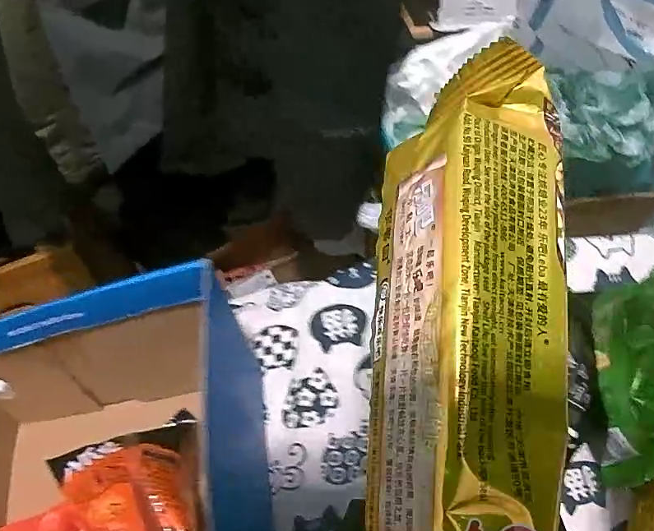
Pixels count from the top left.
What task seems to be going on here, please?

Packaged items seem to be being picked up and sorted, perhaps into or out of a box.

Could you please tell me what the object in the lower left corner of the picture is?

An open cardboard box with blue sides

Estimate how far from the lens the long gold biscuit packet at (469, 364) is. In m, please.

Approximately 0.080 m.

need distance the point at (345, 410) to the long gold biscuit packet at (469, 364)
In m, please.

Just about 0.221 m.

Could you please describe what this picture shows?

A shiny gold snack packet stands upright in front of a black-and-white patterned cloth, with an open blue-edged cardboard box holding orange packaging at the lower left and other plastic packaging and dark fabric around it.

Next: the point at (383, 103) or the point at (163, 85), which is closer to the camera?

Going with the point at (383, 103).

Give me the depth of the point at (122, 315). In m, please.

Its depth is about 0.262 m.

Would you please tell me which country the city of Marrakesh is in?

Morocco

